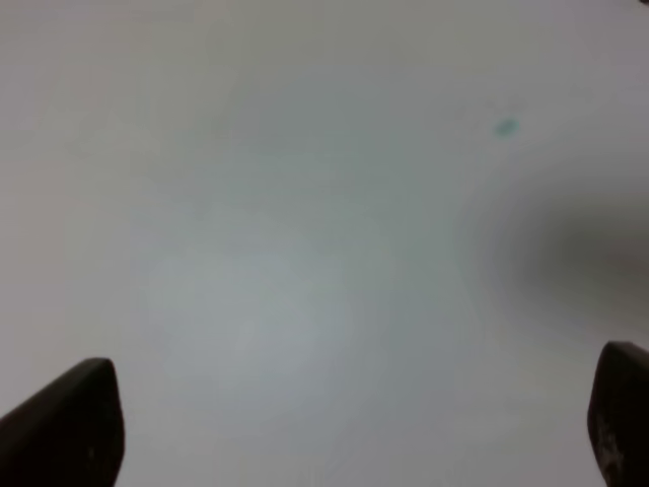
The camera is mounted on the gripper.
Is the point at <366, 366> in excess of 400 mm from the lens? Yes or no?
no

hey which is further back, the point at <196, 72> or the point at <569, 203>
the point at <196, 72>

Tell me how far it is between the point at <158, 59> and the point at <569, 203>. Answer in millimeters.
213 mm

